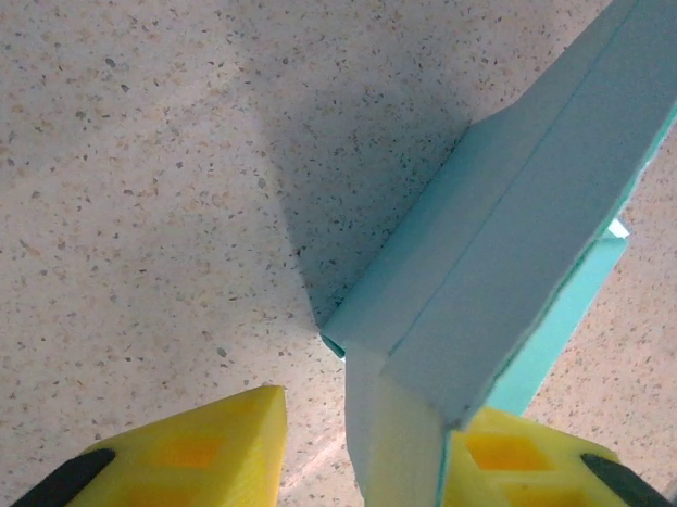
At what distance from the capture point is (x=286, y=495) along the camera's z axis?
220 millimetres

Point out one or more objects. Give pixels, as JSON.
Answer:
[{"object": "box", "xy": [536, 210]}]

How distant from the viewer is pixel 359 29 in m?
0.224

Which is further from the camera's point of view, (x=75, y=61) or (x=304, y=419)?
(x=304, y=419)

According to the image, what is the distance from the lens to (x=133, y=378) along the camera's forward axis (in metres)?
0.194

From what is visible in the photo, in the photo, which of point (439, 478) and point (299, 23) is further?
point (299, 23)

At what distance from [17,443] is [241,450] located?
0.582 ft

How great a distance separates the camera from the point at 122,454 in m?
0.063

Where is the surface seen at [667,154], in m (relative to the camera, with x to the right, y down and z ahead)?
(0.241, -0.072, 0.305)

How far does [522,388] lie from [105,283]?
22.8cm

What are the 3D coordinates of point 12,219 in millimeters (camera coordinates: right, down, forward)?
(-137, -14, 177)

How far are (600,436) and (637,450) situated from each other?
39mm

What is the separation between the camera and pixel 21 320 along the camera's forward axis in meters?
0.179

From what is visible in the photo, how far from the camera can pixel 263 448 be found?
0.071 metres

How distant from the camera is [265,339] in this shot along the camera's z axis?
0.214m

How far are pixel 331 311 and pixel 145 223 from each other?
0.101 m

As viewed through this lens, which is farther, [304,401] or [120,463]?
[304,401]

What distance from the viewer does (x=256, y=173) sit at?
0.687 feet
